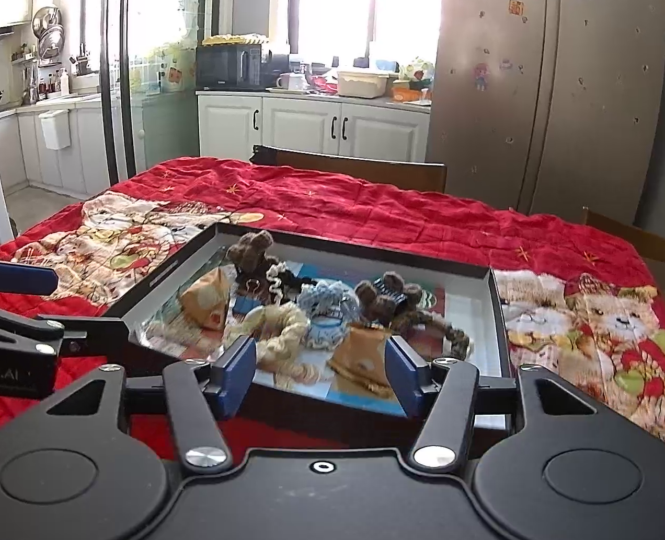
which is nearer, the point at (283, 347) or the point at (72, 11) The point at (283, 347).
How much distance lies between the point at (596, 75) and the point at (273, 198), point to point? Around 49.4 inches.
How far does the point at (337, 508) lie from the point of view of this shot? Around 1.9 inches.
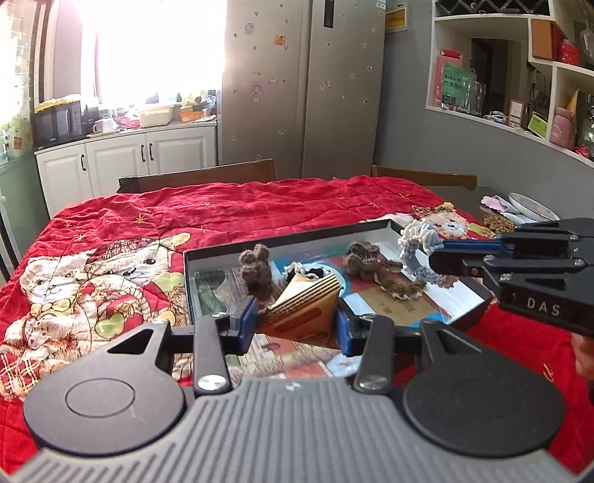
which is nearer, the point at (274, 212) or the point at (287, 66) The point at (274, 212).
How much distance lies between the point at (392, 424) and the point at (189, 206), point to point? Around 20.6 inches.
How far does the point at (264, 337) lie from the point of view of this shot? Around 10.0 inches.
